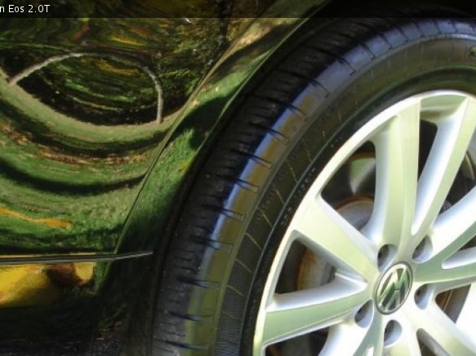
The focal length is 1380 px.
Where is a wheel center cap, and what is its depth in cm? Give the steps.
Location: (393, 287)
Endpoints: (382, 313), (405, 263)
Apparent size = sqrt((405 - 382)**2 + (313 - 263)**2) = 55 px
Physical size ~ 6.2 cm
Depth = focal length * physical size / apparent size = 1380 * 6.2 / 55 = 155.6 cm
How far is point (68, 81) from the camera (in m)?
1.253
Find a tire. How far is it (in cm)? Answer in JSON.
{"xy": [349, 265], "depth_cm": 150.4}
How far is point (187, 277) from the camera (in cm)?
139.6
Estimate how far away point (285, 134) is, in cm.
139.2
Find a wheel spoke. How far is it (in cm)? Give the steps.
Location: (396, 178)
Endpoints: (388, 243), (406, 107)
Apparent size = sqrt((406 - 388)**2 + (243 - 107)**2) = 137 px
Physical size ~ 15.1 cm
Depth = focal length * physical size / apparent size = 1380 * 15.1 / 137 = 152.1 cm
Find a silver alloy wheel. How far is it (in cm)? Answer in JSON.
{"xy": [389, 283], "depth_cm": 155.9}
